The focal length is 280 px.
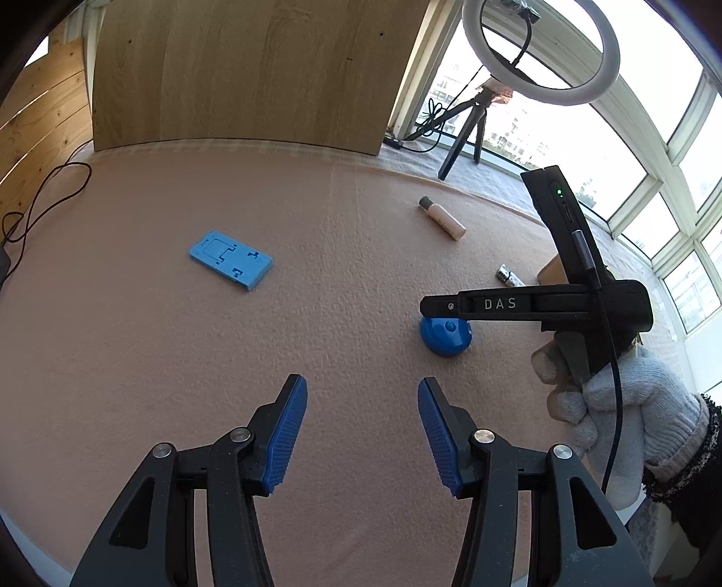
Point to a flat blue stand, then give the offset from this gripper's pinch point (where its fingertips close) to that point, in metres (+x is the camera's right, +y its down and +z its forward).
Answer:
(231, 258), offset (-0.115, -0.078, 0.093)

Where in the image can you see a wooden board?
(244, 72)

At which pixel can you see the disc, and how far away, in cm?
(445,337), 22.7 cm

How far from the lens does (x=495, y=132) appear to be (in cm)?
50.0

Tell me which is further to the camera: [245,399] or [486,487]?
[245,399]

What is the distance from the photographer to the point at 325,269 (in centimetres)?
25.2

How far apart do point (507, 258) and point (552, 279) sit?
7.2 centimetres

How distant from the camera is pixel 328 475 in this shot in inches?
6.38

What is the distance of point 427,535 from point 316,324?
0.624 ft

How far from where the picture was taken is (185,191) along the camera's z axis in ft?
0.860

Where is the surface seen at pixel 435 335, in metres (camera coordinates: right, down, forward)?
(0.062, 0.023, 0.228)

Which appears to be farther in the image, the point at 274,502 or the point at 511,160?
the point at 511,160

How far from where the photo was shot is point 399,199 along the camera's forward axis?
13.62 inches

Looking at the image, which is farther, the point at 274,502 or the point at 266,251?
the point at 266,251

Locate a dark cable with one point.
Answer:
[33,204]

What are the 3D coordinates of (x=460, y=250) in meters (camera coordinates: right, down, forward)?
(0.120, -0.071, 0.323)

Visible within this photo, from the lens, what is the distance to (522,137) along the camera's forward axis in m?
0.504

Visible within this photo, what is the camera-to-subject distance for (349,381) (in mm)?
203

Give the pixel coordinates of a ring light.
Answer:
[542,50]

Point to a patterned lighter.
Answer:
(509, 277)

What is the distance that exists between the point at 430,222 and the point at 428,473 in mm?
285

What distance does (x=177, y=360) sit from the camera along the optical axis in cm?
17.2

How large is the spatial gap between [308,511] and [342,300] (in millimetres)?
170
